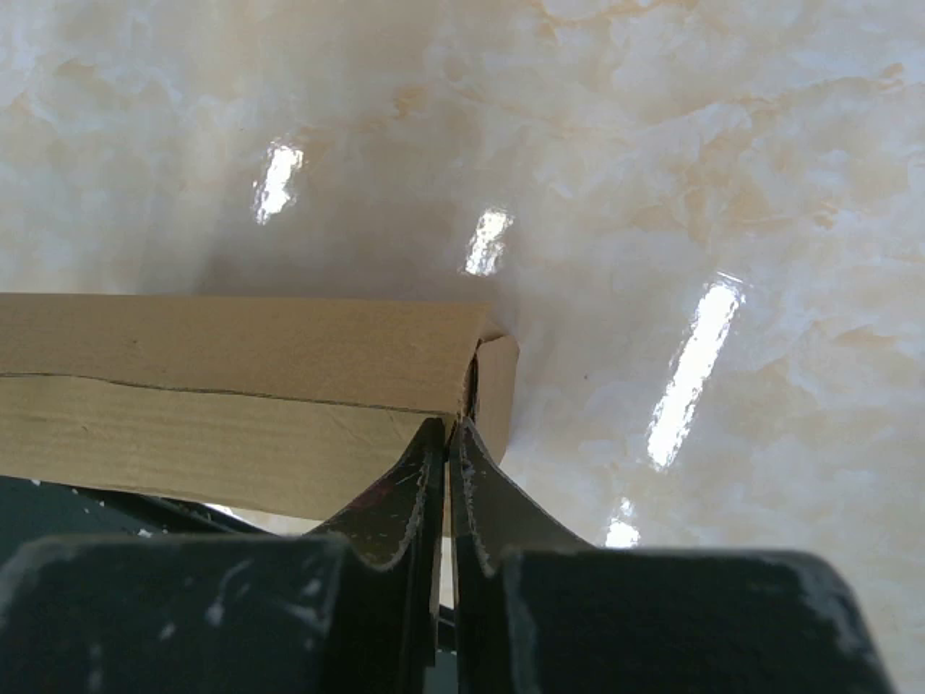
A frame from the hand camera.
Align with the cardboard near 275,405: left or right? Reply in plain English.
Relative to the end effector, the cardboard near 275,405 falls on the left.

how far ahead of the gripper tips is the cardboard near 275,405 along its axis
Answer in inches. Reply in plain English.
Counting only the direction the gripper points, the cardboard near 275,405 is ahead of the jaw tips by 0.2 inches.

